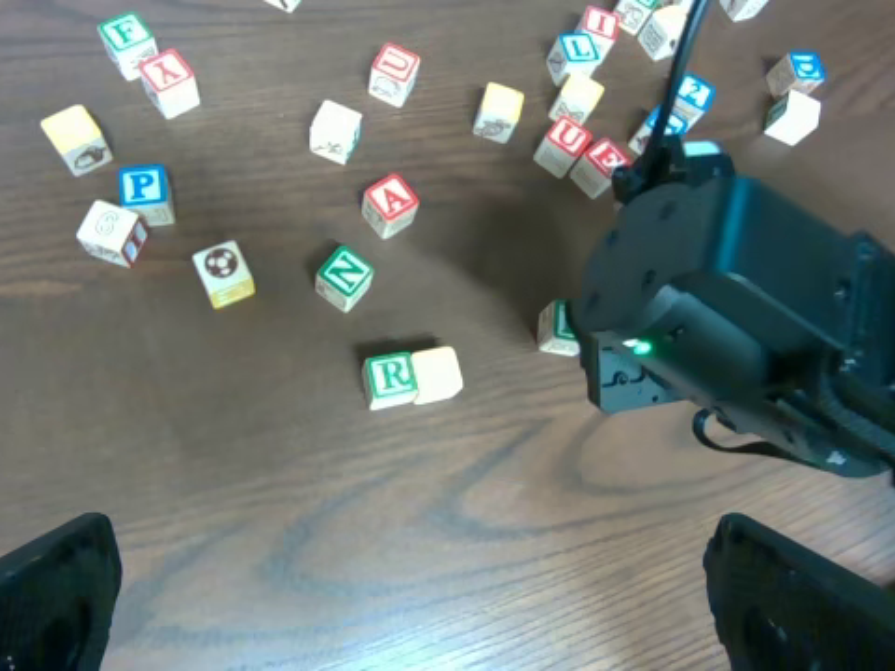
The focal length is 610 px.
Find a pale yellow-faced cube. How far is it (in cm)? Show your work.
Location: (69, 127)
Edges: (60, 151), (98, 125)
Apparent size = √((98 - 60)² + (151 - 125)²) = 46 px
Physical size ≈ 3.1 cm
Depth = focal length × physical size / apparent size = 610 × 3.1 / 46 = 41.1 cm
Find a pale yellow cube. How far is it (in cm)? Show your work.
Location: (433, 362)
Edges: (431, 348), (440, 400)
Apparent size = √((440 - 431)² + (400 - 348)²) = 53 px
Physical size ≈ 3.4 cm
Depth = focal length × physical size / apparent size = 610 × 3.4 / 53 = 39.1 cm
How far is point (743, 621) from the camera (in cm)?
8.3
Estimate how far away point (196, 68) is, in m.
0.472
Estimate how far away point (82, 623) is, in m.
0.089
